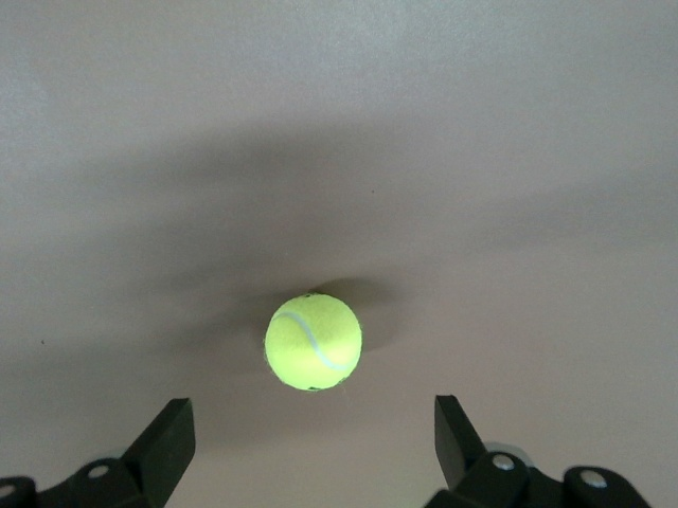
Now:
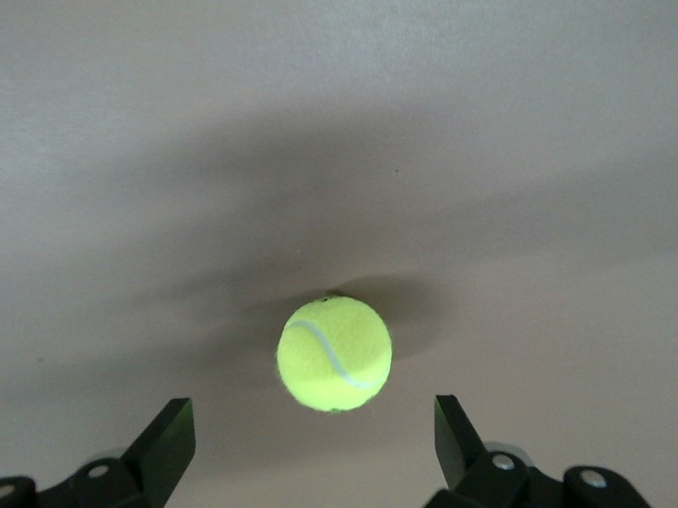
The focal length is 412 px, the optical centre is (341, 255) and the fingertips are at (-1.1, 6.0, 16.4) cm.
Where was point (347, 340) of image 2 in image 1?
[326, 328]
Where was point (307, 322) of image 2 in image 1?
[293, 313]
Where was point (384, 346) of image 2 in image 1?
[355, 335]
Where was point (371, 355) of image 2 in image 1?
[345, 342]
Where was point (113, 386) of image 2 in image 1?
[112, 368]
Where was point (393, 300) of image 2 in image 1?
[365, 298]
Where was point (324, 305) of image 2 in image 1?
[307, 300]
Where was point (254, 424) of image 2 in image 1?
[239, 405]
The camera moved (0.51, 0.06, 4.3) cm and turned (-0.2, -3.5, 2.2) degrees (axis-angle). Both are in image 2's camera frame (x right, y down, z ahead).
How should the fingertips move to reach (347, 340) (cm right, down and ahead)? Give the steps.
In image 1: (326, 328)
Lens distortion: small
With the camera's turn undone = (326, 328) rotated by (0.2, 3.5, -2.2) degrees = (354, 327)
Disparity in y = 327 - 340 = -13 px
Pixels from centre = 327 - 255 = 72 px
Depth = (focal length · move down - pixels from centre · move ahead) / disparity = (412 · 0.06 - 72 · 4.3) / (-13) = (24.72 - 309.6) / (-13) = -284.88 / (-13) = 21.9 cm
Right of the camera = (x - centre x) · depth / focal length = (347 - 341) · 21.9 / 412 = 0.3 cm
Down from the camera = (y - centre y) · depth / focal length = (340 - 255) · 21.9 / 412 = 4.5 cm
From the fingertips = (right, down, depth) - fingertips = (0.3, 4.5, 21.9) - (-1.1, 6.0, 16.4) = (1.4, -1.5, 5.5) cm
Is that point where the fingertips would close? no
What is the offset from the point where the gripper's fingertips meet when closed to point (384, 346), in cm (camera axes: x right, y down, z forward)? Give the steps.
In image 1: (355, 335)
Lens distortion: small, but there's too little parallax to triangulate reliably
Estimated depth ≈ 23.5 cm
Right of the camera = (x - centre x) · depth / focal length = (384 - 341) · 23.5 / 412 = 2.5 cm
Down from the camera = (y - centre y) · depth / focal length = (346 - 255) · 23.5 / 412 = 5.2 cm
From the fingertips = (right, down, depth) - fingertips = (2.5, 5.2, 23.5) - (-1.1, 6.0, 16.4) = (3.6, -0.8, 7.1) cm
Is that point where the fingertips would close? no
